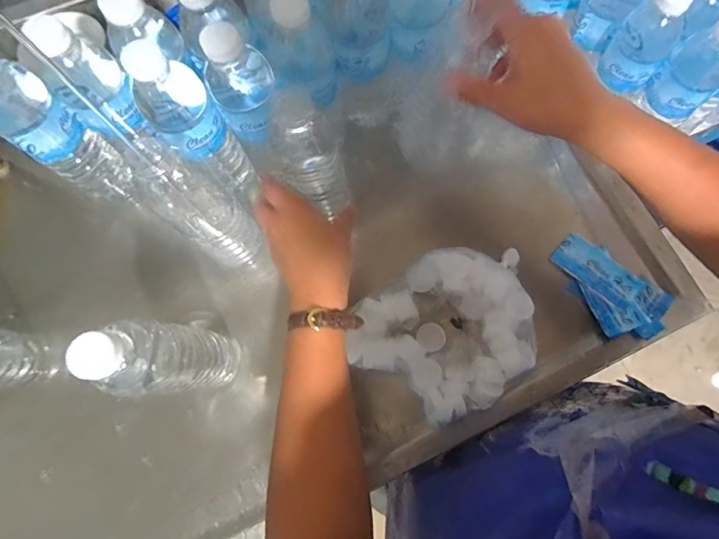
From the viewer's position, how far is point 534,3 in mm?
429

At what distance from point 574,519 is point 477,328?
0.27 metres

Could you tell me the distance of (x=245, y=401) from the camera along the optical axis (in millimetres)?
494

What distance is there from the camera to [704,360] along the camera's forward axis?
122.6cm

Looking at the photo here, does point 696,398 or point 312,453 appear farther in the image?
point 696,398

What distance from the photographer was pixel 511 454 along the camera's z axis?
1.124ft

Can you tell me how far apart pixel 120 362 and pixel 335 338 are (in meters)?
0.15

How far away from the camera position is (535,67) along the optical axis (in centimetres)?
32.0

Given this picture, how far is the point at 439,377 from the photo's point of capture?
0.46m

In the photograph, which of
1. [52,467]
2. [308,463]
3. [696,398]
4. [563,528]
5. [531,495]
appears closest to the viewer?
[563,528]

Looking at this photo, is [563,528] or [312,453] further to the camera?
[312,453]

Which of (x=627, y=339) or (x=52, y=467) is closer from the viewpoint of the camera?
(x=627, y=339)

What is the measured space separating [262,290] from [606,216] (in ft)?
1.38

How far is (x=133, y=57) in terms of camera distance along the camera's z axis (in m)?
0.36

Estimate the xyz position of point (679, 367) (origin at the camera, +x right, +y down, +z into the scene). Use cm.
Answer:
(96.9, 29.8, 124.6)

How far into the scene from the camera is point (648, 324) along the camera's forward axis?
45.4cm

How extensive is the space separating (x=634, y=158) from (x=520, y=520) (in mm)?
267

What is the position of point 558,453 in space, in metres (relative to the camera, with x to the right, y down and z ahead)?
(0.132, 0.121, 0.278)

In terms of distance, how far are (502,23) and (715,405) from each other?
4.807 feet

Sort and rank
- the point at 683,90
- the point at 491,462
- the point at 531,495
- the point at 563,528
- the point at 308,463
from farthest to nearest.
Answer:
the point at 683,90, the point at 491,462, the point at 308,463, the point at 531,495, the point at 563,528

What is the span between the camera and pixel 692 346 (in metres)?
1.24

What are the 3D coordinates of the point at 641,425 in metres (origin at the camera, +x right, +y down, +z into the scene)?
(0.183, 0.101, 0.269)

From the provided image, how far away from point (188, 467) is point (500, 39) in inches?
19.63
